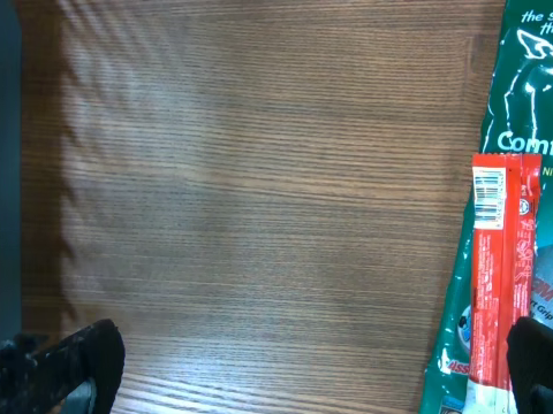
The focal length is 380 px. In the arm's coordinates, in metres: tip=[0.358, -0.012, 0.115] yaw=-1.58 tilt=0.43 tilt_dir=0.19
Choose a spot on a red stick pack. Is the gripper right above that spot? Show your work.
Red stick pack: at (507, 171)
Spot straight below the gripper: (336, 258)
Gap right in the picture: about 0.089 m
Gap up in the picture: about 0.050 m
Picture right, in the arm's axes = (cos(yaw), sin(yaw)) = (cos(-1.58), sin(-1.58)) = (-0.009, -1.000)
Picture up, in the arm's axes = (-sin(yaw), cos(yaw)) = (1.000, -0.009)
Move = gap right * picture right + gap up * picture up = 0.089 * (-0.009, -1.000) + 0.050 * (1.000, -0.009) = (0.049, -0.089) m
Goal = tip + move = (0.358, -0.012) + (0.049, -0.089) = (0.407, -0.101) m
Length of the move = sqrt(0.049^2 + (-0.089)^2) = 0.102 m
Lined up (within 0.02 m)? 0.102 >= 0.02, so no
